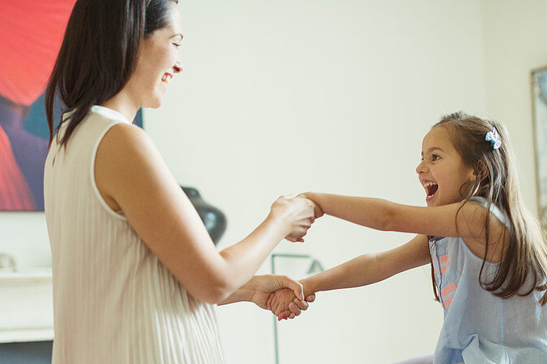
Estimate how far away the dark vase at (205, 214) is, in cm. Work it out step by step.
Edges: (183, 186), (216, 244)
Physical size ≈ 29.5 cm
Size in pixels = √((216 - 183)² + (244 - 186)²) = 67 px
Focal length ≈ 770 px
Depth = focal length × physical size / size in pixels = 770 × 29.5 / 67 = 339.0 cm
